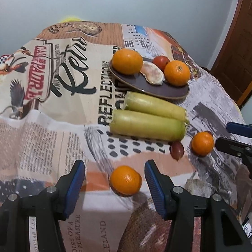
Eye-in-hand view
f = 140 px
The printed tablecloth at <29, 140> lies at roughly 14.1 cm from the camera.
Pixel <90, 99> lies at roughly 22.8 cm from the camera.
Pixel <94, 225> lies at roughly 11.1 cm from the camera.
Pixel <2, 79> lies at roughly 18.0 cm from the camera.
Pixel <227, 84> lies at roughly 164.1 cm from the camera.
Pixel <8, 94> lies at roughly 18.1 cm from the camera.
